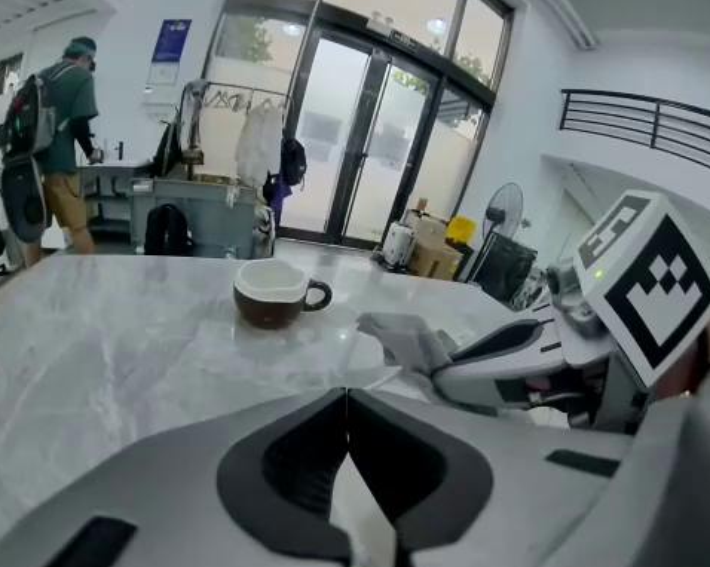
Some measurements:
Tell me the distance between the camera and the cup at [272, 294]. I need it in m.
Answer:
Close to 0.26 meters.
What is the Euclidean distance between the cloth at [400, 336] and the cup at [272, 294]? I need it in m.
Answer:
It comes to 0.16 meters.
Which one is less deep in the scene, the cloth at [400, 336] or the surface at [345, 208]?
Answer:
The cloth at [400, 336] sits closer.
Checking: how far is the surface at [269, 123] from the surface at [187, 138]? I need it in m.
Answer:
They're about 0.79 meters apart.
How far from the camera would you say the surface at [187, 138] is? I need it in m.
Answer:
I'd estimate 1.56 meters.
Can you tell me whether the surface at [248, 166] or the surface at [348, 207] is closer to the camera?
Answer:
Should be the surface at [248, 166].
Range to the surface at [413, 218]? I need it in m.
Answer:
That's 2.53 meters.
